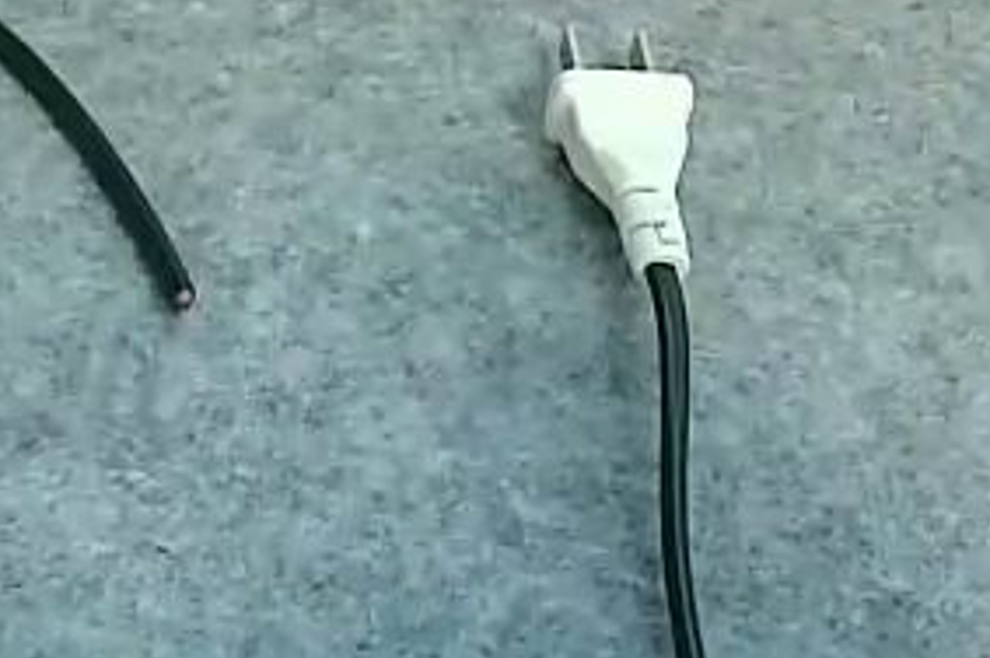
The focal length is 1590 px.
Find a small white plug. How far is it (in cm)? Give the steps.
Location: (613, 120)
Endpoints: (563, 151), (682, 153)
Size in the image = √((682 − 563)² + (153 − 151)²) = 119 px
True size ≈ 1.8 cm
Depth = focal length × true size / size in the image = 1590 × 1.8 / 119 = 24.1 cm
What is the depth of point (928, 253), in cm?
24.6
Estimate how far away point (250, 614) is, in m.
0.218
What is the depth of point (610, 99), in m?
0.242
